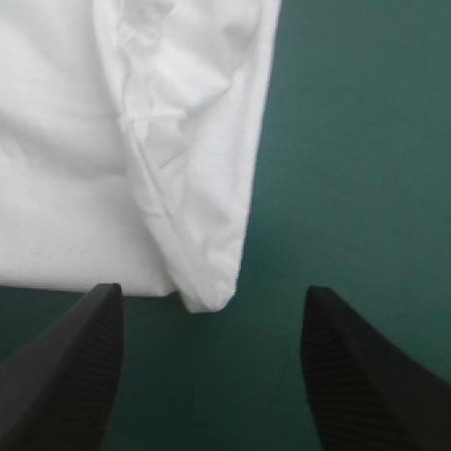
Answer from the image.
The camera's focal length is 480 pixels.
(1) What lateral and vertical jog brings the TCP onto the line toward the fabric located at <79, 116>? Reply in plain English.
Solution: 6.0 cm left and 2.8 cm up, roughly.
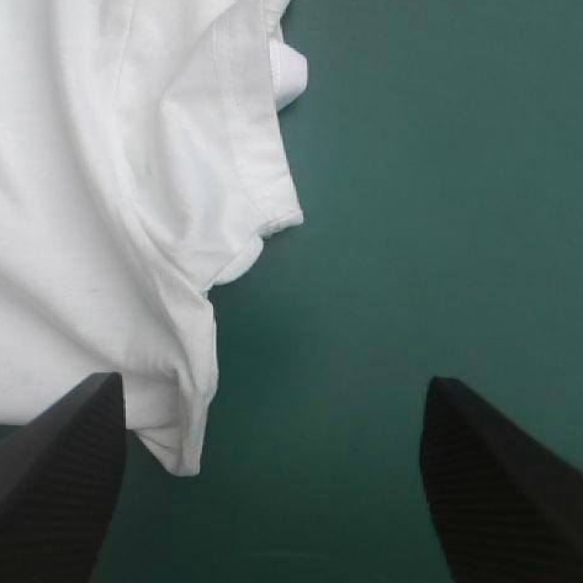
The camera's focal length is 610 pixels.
(2) What lateral and vertical jog brings the TCP onto the line toward the T-shirt located at <81, 169>? Reply in plain English.
Solution: 8.1 cm left and 1.7 cm up, roughly.
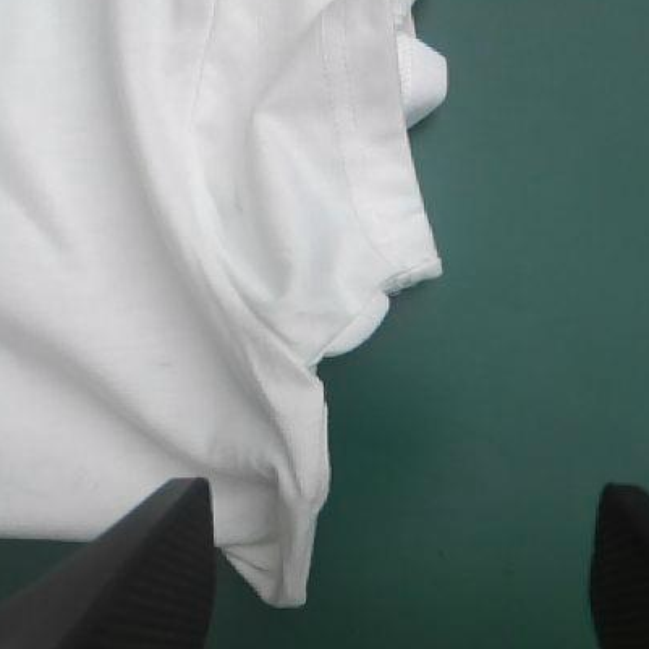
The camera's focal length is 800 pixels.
(3) What lateral and vertical jog brings the TCP onto the line toward the T-shirt located at <151, 204>? Reply in plain English.
Solution: 8.0 cm left and 1.9 cm up, roughly.
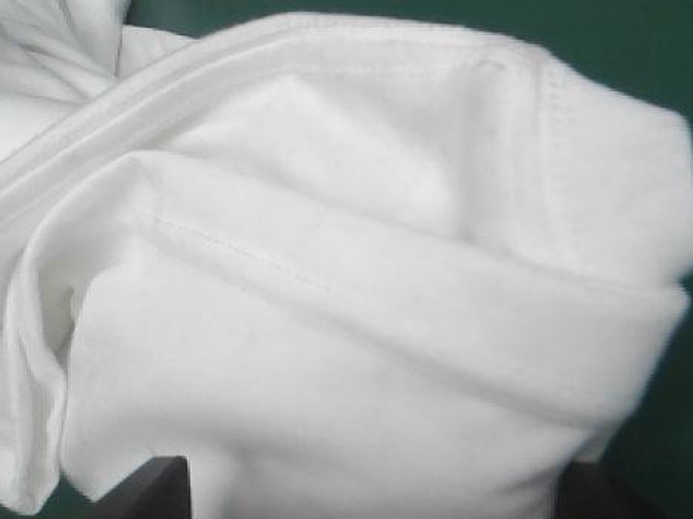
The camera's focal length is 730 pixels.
(4) What lateral and vertical jog brings the TCP onto the line toward the fabric located at <356, 264>? Reply in plain English.
Solution: 0.3 cm left and 3.8 cm up, roughly.
